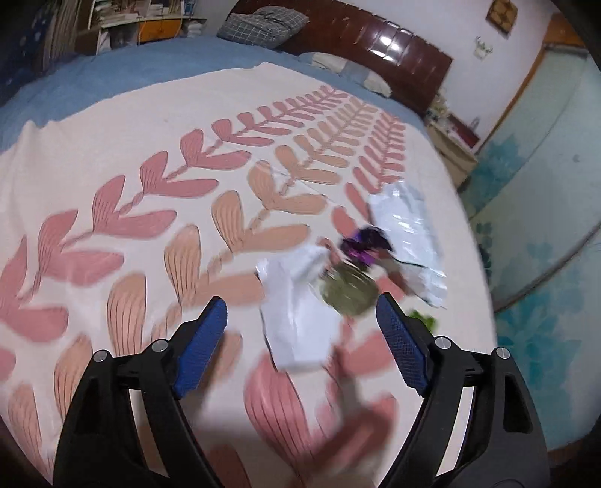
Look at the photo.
Tell me whether the point at (116, 330) is closer to the camera than the point at (385, 395). (yes/no)
Yes.
Does the point at (255, 367) appear closer to the camera than the point at (432, 211) in this picture? (yes/no)
Yes.
I need to know: is the point at (223, 374) nearer the camera than the point at (449, 142) is? (yes/no)
Yes.
